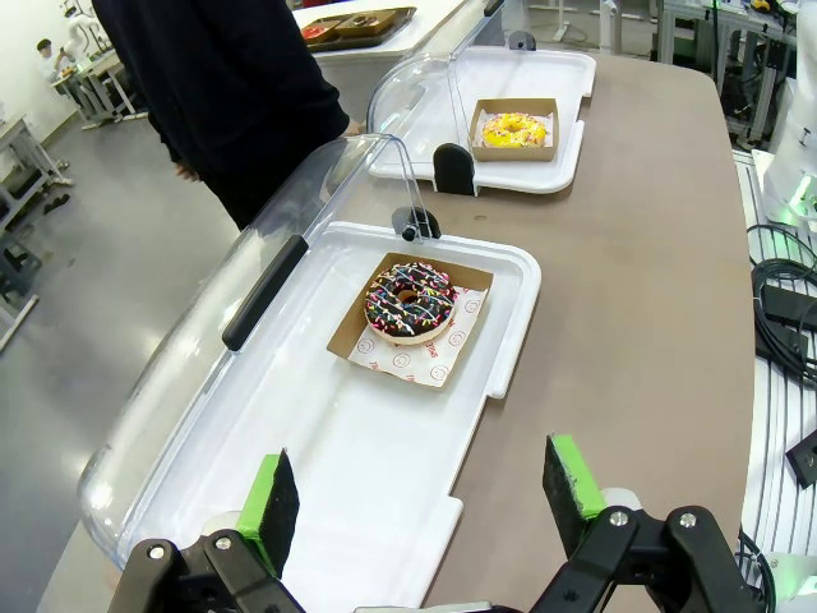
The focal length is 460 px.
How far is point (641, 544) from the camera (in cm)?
8.4
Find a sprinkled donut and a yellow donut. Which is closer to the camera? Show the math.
Sprinkled donut: pixel (410, 299), depth ~ 46.9 cm
Yellow donut: pixel (508, 130), depth ~ 63.9 cm
Comparison: 46.9 < 63.9
Closer to the camera: sprinkled donut
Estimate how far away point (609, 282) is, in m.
0.483
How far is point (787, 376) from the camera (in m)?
0.499
